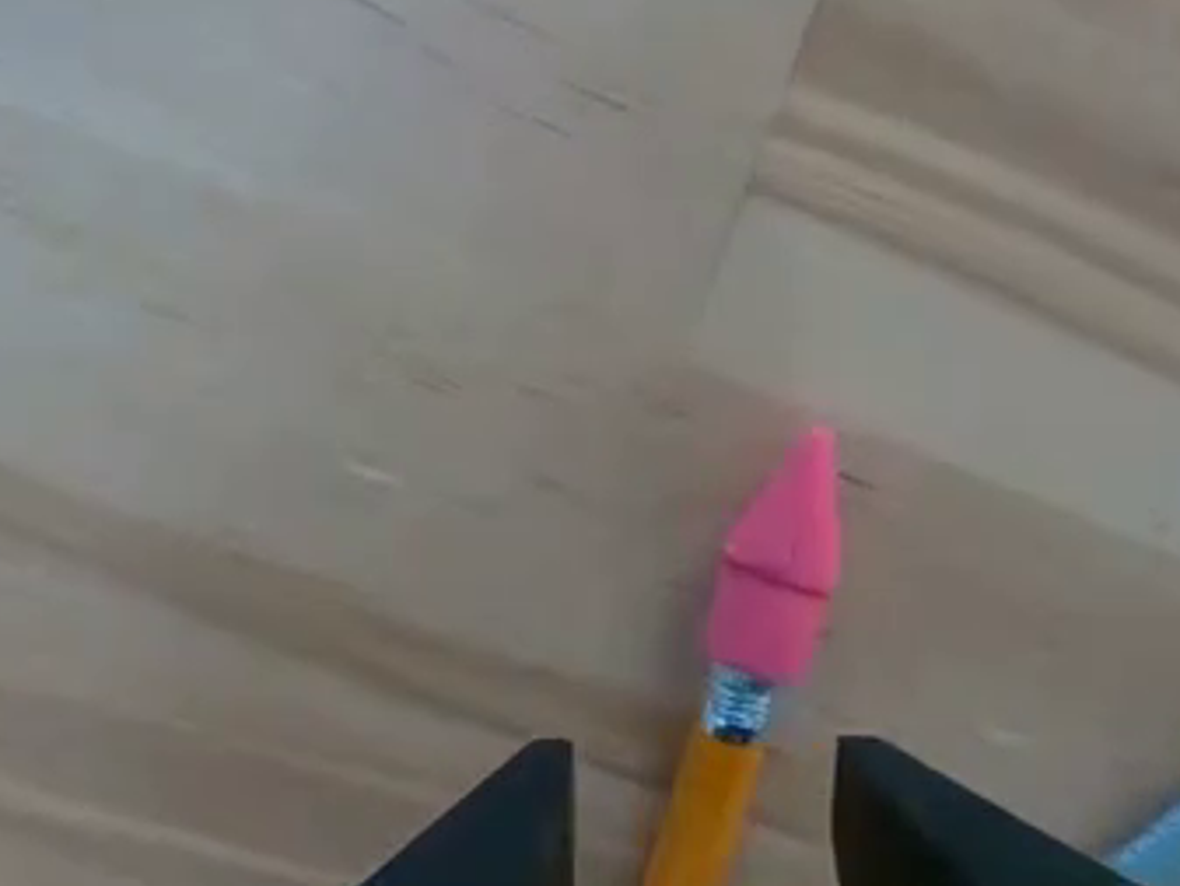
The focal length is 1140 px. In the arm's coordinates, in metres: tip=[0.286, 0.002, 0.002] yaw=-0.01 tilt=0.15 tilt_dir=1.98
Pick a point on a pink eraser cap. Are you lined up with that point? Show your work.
Pink eraser cap: at (779, 555)
Where the gripper would land: (714, 744)
Offset right in the image ≈ 0.006 m
Offset up in the image ≈ 0.020 m
Image right, in the arm's axes = (cos(yaw), sin(yaw)) = (cos(-0.01), sin(-0.01)) = (1.000, -0.010)
Image up, in the arm's axes = (-sin(yaw), cos(yaw)) = (0.010, 1.000)
Move = offset right × image right + offset up × image up = 0.006 × (1.000, -0.010) + 0.020 × (0.010, 1.000) = (0.006, 0.020) m
Goal = tip + move = (0.286, 0.002) + (0.006, 0.020) = (0.292, 0.022) m
Distance to move = √(0.006² + 0.020²) = 0.021 m
Lined up (within 0.02 m)? 0.021 ≥ 0.02, so no
